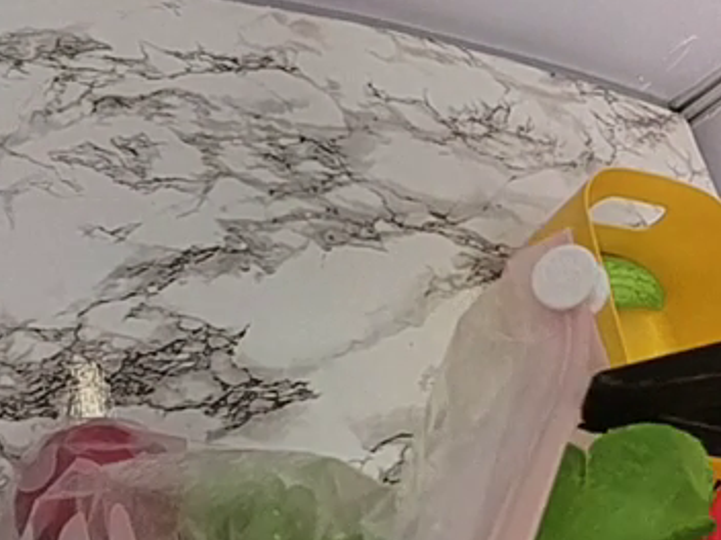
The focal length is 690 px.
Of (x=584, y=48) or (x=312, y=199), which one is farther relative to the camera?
(x=584, y=48)

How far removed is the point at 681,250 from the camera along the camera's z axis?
530 millimetres

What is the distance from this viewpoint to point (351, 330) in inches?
17.06

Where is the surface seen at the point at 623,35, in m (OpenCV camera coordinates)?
(0.274, -0.259, 0.680)

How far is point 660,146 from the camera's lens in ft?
2.380

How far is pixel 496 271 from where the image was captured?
514mm

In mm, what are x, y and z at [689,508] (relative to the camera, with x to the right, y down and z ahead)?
(53, 38, 98)

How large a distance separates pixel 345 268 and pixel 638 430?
35.2 centimetres

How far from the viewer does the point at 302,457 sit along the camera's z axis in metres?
0.372

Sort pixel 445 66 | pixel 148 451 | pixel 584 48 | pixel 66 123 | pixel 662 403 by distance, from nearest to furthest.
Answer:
pixel 662 403 → pixel 148 451 → pixel 66 123 → pixel 445 66 → pixel 584 48

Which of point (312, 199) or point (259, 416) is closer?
point (259, 416)

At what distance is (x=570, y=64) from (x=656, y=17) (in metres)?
0.109

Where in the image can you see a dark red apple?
(82,467)

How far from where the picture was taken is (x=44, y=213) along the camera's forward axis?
14.83 inches

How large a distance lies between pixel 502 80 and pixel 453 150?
128 mm

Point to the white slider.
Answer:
[564,277]

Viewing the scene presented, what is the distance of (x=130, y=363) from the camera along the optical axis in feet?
1.189

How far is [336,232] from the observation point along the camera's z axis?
46.3 centimetres

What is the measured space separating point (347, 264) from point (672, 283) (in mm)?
293
